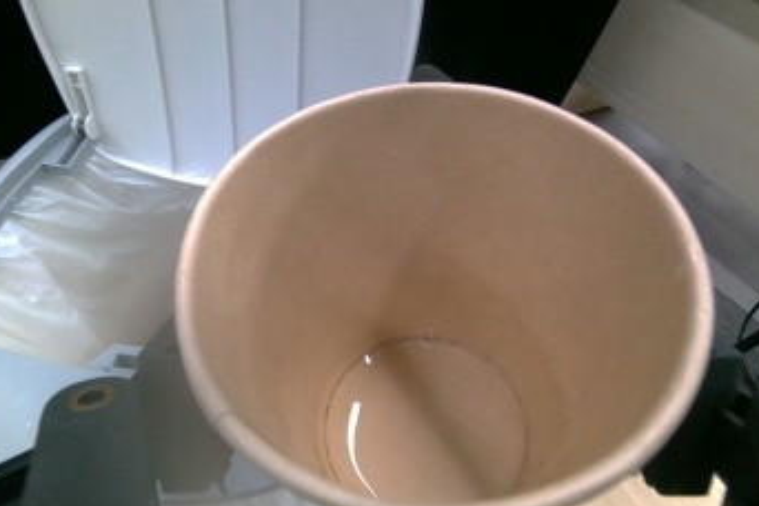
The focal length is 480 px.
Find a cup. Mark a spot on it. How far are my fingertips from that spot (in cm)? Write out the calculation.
Where the fingertips would meet: at (407, 293), depth ≈ 11.2 cm
Cup: at (438, 254), depth ≈ 13.1 cm
Ahead = object depth - fingertip depth = 13.1 - 11.2 = 1.9 cm
Right of the fingertips ≈ 1.0 cm
Down from the fingertips ≈ -1.0 cm
Total distance = √(ahead² + right² + down²) = √(1.9² + 1.0² + (-1.0)²) = 2.4 cm
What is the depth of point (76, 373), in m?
0.154
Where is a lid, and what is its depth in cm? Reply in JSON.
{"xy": [185, 72], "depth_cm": 22.3}
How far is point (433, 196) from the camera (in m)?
0.112
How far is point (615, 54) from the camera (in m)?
1.546
